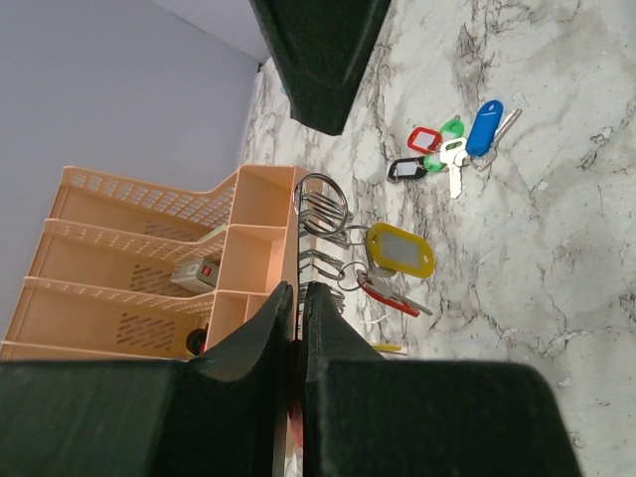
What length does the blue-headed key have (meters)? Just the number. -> 0.048
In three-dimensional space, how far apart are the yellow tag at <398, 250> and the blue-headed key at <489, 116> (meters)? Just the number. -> 0.187
